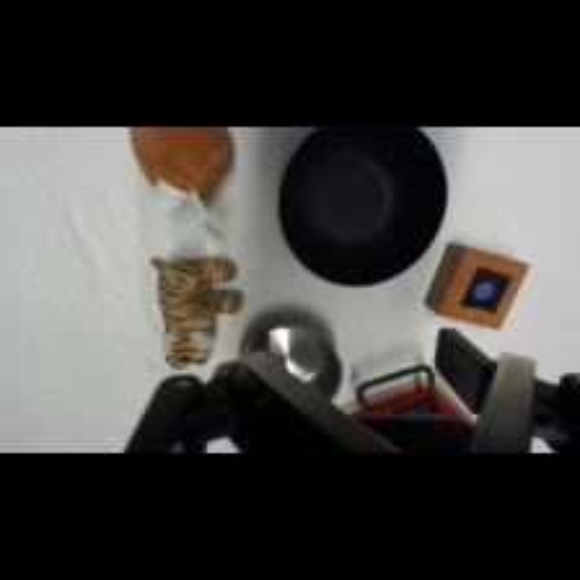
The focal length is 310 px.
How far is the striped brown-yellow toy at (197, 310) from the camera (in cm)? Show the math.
Real span: about 9.4 cm
Edges: (162, 315), (242, 305)
Apparent span = sqrt((242 - 162)^2 + (315 - 305)^2) = 81 px
Depth = focal length * real span / apparent span = 310 * 9.4 / 81 = 36.0 cm
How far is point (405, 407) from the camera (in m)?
0.45
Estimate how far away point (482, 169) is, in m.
0.38
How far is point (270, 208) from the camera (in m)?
0.38
